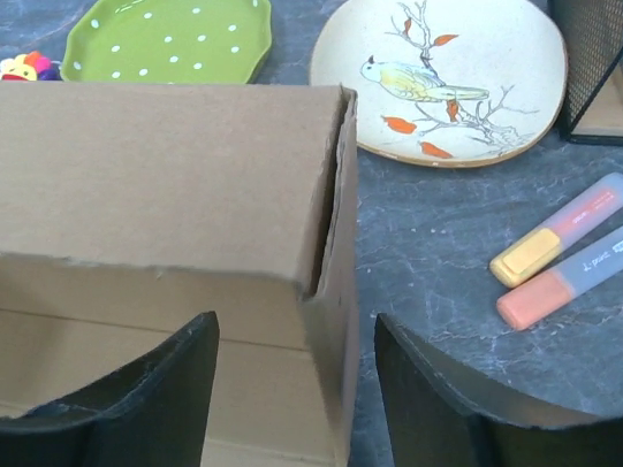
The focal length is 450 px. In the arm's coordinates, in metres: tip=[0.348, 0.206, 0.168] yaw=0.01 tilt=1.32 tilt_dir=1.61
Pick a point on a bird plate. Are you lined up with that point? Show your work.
Bird plate: at (456, 67)
Going straight down, the gripper lands at: (328, 400)
Offset right in the image ≈ 0.118 m
Offset up in the image ≈ 0.257 m
Image right, in the arm's axes = (cos(yaw), sin(yaw)) = (cos(0.01), sin(0.01)) = (1.000, 0.010)
Image up, in the arm's axes = (-sin(yaw), cos(yaw)) = (-0.010, 1.000)
Move = offset right · image right + offset up · image up = 0.118 · (1.000, 0.010) + 0.257 · (-0.010, 1.000) = (0.115, 0.258) m
Goal = tip + move = (0.348, 0.206) + (0.115, 0.258) = (0.463, 0.464) m
Length of the move = √(0.115² + 0.258²) = 0.282 m
Lined up (within 0.02 m)? 0.282 ≥ 0.02, so no
